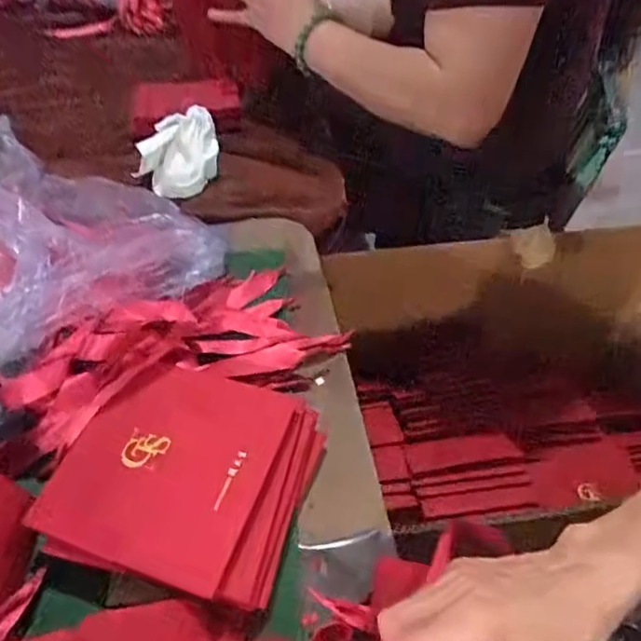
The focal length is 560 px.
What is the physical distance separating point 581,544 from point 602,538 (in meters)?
0.01

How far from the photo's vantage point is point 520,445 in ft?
2.47

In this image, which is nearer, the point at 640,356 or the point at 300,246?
the point at 300,246

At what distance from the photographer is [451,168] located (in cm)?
79.0

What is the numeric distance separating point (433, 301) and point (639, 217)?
3.335ft

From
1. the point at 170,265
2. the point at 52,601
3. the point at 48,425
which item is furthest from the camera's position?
the point at 170,265

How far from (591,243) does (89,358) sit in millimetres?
614

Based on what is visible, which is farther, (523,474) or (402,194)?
(402,194)

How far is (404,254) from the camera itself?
0.72 m

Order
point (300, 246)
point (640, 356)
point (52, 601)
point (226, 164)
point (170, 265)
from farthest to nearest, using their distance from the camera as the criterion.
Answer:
point (640, 356), point (226, 164), point (300, 246), point (170, 265), point (52, 601)

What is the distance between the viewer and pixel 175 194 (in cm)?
64.9

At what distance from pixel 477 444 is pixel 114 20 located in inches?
38.32

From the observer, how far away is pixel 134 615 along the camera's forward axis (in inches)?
12.15

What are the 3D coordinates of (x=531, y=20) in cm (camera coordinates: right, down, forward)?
(23.8, -33.9, 63.6)

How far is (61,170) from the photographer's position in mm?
660

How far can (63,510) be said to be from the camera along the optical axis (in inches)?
14.38

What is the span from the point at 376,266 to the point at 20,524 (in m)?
0.52

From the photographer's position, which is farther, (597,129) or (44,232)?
(597,129)

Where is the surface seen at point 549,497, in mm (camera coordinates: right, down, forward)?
(276, 213, 679)

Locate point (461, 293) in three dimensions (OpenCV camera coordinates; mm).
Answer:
(195, -37, 776)

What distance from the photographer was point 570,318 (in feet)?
2.58

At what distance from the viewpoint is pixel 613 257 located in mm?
723

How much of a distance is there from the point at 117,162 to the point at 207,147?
0.11 metres
